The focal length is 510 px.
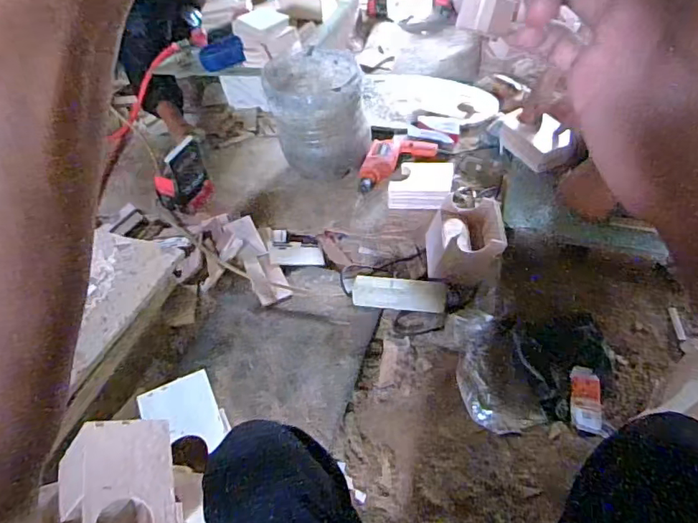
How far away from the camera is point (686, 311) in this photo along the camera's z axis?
892 mm

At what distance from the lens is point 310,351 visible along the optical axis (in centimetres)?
105.4

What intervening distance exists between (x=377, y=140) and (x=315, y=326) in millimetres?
572

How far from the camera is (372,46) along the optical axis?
1963mm

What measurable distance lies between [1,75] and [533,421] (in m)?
0.940

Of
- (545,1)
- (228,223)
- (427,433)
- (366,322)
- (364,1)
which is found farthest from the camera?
(364,1)

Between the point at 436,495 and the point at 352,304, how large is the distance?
43.0 centimetres

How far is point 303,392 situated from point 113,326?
1.174ft

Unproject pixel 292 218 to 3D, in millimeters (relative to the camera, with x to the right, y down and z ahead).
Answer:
(-141, -108, 1303)

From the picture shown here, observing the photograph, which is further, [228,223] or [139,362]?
[228,223]

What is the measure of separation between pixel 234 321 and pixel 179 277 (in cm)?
16.8

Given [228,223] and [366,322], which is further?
[228,223]

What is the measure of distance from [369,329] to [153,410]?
0.447 meters

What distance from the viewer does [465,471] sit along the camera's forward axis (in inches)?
33.69

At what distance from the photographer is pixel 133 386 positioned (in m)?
0.984

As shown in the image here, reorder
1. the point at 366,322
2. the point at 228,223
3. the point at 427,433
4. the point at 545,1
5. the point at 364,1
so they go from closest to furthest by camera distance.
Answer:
the point at 545,1 → the point at 427,433 → the point at 366,322 → the point at 228,223 → the point at 364,1

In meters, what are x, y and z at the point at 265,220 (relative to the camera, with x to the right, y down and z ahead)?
(-0.209, -0.104, 1.301)

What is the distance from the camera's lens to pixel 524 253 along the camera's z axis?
1047mm

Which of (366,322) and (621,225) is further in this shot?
(366,322)

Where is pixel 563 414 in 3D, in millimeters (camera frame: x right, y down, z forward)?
(392, 279, 911)

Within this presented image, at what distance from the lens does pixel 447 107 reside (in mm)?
1513

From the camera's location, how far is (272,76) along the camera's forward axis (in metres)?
1.236

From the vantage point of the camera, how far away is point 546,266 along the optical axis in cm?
103.5
